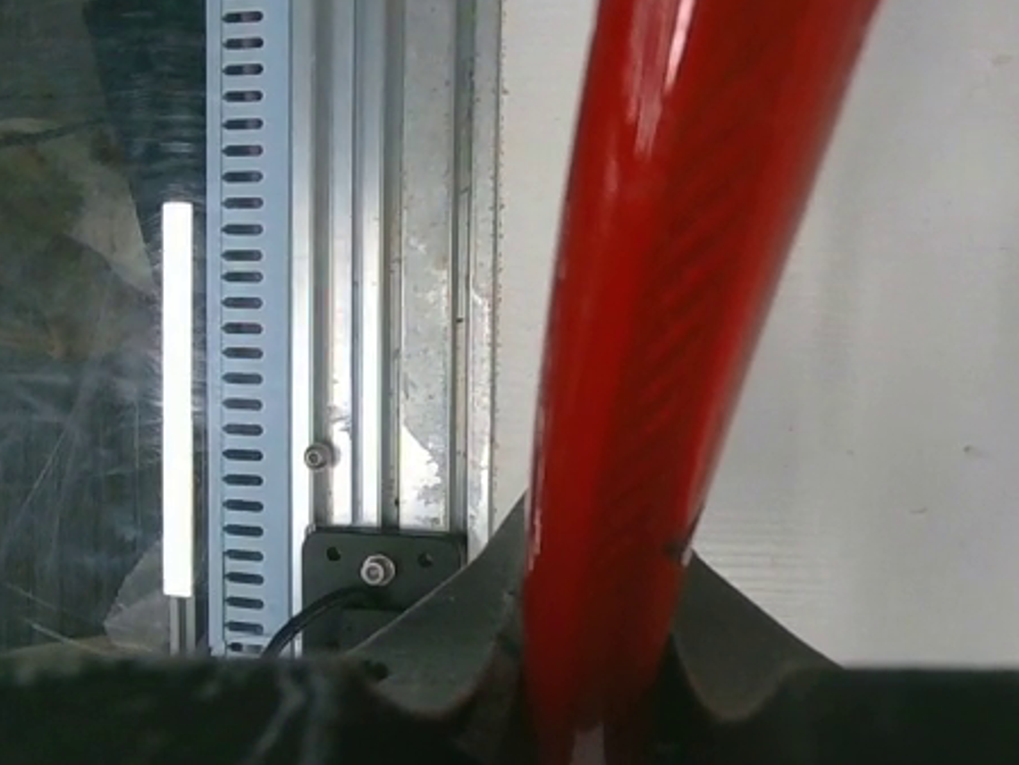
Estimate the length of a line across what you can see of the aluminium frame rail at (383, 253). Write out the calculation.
True span ≈ 12.6 cm
Edge pixels: (207, 253), (493, 254)
Span in pixels = √((493 − 207)² + (254 − 253)²) = 286 px
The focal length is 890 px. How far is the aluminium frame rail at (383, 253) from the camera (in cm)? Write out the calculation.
Distance from the camera = focal length × true span / span in pixels = 890 × 12.6 / 286 = 39.2 cm
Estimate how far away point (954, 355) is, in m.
0.33
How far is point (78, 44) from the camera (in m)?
0.38
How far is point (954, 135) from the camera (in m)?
0.33
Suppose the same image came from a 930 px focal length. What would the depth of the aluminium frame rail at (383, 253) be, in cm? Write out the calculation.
Distance from the camera = focal length × true span / span in pixels = 930 × 12.6 / 286 = 41.0 cm
